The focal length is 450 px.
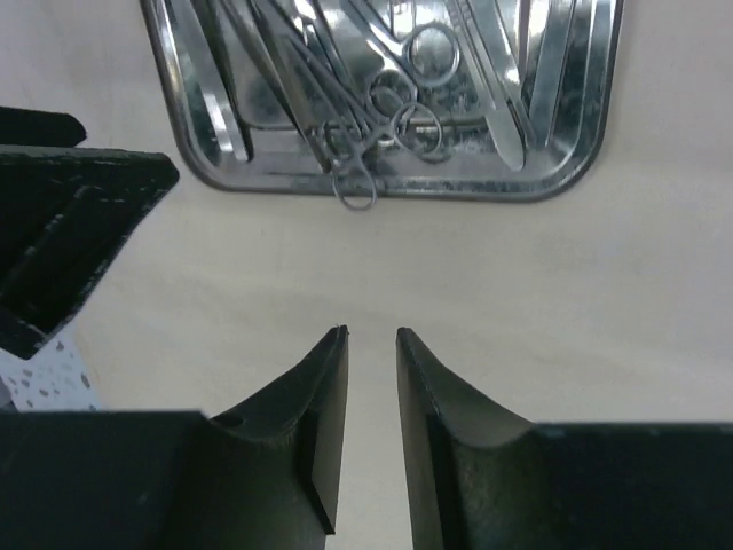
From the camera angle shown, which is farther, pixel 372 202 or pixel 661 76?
pixel 372 202

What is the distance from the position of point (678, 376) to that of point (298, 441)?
249mm

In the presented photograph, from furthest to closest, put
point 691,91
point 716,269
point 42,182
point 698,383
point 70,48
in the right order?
1. point 70,48
2. point 698,383
3. point 716,269
4. point 691,91
5. point 42,182

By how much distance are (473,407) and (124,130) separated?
1.082ft

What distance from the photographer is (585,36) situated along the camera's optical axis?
0.621 feet

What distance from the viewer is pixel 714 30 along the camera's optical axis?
17.6cm

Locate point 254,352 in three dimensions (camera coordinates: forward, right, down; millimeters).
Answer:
(363, -98, 57)

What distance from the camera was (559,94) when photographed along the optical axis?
20.2 centimetres

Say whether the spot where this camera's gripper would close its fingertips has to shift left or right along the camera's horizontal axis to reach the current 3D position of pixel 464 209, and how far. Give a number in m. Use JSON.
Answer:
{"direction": "right", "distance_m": 0.049}

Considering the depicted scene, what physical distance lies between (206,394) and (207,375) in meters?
0.026

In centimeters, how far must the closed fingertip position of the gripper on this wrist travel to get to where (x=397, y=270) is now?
13.2

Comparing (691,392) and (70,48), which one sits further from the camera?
(70,48)

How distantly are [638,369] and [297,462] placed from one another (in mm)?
241

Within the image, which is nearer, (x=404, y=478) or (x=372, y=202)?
(x=372, y=202)

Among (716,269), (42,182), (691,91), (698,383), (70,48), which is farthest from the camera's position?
(70,48)

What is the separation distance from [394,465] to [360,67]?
0.288 metres

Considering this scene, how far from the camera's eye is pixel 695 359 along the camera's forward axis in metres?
0.234

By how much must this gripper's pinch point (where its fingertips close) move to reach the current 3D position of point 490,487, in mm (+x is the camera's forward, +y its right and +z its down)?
(-101, 14, 4)

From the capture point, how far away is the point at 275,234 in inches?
11.88

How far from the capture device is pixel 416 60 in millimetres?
219

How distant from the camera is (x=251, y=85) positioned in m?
0.260

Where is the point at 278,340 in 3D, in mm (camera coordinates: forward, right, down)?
(347, -75, 45)

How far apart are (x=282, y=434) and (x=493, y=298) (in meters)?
0.218

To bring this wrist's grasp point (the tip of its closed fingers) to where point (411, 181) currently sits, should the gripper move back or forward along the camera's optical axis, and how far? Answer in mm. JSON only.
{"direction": "forward", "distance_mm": 97}

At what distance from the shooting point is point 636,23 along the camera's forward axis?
0.183 meters

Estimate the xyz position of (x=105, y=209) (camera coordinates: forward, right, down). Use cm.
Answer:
(15.7, -9.5, -2.6)

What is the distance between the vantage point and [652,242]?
0.217 metres
